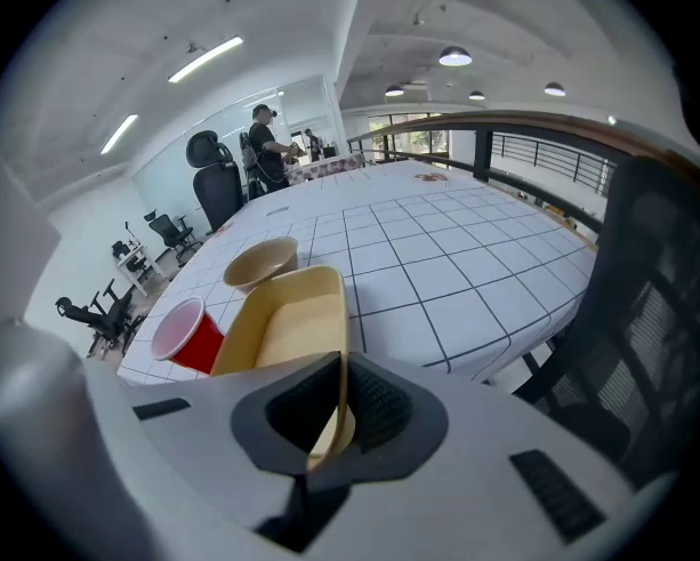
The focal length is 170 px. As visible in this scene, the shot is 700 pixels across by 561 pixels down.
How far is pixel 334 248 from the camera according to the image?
303 millimetres

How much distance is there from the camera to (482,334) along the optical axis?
0.472ft

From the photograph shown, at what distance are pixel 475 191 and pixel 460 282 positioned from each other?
0.385 metres

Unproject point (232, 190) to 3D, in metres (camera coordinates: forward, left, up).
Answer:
(0.787, 0.663, 0.503)

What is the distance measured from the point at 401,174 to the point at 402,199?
0.312m

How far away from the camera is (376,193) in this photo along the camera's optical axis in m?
0.482

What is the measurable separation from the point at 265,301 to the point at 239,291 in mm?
121

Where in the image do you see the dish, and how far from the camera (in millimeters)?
(284,321), 182 millimeters

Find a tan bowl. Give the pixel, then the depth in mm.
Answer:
[260,262], 274 mm

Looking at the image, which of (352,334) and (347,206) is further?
(347,206)

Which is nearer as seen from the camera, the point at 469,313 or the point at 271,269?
the point at 469,313

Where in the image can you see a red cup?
(182, 333)

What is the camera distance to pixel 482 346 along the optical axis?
0.136 m

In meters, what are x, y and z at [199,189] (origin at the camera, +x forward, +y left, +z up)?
(0.536, 0.645, 0.384)

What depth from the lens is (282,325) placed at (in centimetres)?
18.0

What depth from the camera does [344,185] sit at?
62.7cm

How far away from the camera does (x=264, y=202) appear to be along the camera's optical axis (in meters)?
0.739

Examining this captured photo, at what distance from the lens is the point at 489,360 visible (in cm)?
14.3

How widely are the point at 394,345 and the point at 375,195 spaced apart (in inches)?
17.39

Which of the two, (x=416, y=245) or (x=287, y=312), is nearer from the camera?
(x=287, y=312)
